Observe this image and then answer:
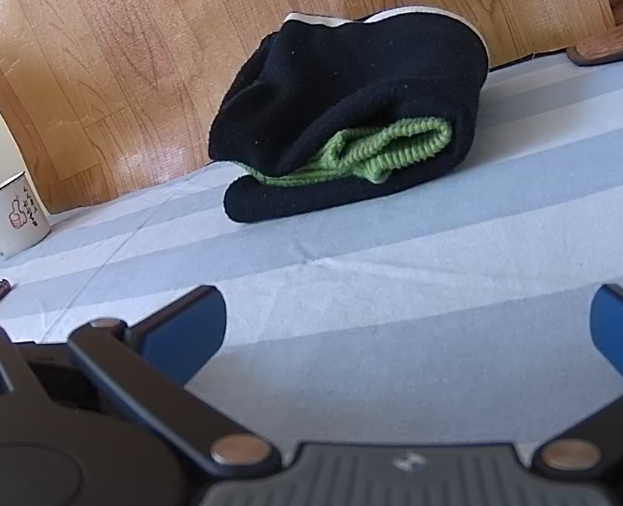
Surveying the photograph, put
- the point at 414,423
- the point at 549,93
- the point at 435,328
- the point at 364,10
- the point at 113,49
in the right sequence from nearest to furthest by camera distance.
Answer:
1. the point at 414,423
2. the point at 435,328
3. the point at 549,93
4. the point at 364,10
5. the point at 113,49

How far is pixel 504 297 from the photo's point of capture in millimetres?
196

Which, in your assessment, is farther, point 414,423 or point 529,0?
point 529,0

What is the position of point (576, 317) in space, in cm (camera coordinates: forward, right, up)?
(16.9, 8.5, -2.4)

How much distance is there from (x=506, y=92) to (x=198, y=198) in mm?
276

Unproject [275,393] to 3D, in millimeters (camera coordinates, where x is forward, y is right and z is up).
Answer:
(209, -15, -54)

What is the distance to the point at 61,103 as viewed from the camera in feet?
2.090

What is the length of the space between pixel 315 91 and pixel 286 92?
1.9 cm

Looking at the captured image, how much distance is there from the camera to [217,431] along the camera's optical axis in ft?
0.229

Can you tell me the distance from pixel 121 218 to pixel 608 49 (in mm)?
480

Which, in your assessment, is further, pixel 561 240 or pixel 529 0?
pixel 529 0

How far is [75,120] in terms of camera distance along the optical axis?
2.116 feet

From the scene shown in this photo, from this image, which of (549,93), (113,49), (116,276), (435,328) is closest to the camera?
(435,328)

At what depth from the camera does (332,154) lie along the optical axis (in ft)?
1.045

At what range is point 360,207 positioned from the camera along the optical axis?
0.322 m

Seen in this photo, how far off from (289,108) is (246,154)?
3.9 centimetres

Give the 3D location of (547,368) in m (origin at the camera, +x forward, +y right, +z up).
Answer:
(0.157, 0.070, -0.037)

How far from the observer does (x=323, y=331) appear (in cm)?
23.0

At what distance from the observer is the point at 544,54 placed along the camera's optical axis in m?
0.440

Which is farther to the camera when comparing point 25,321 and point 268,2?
point 268,2

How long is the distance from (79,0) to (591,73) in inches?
21.28

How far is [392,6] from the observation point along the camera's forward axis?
482mm
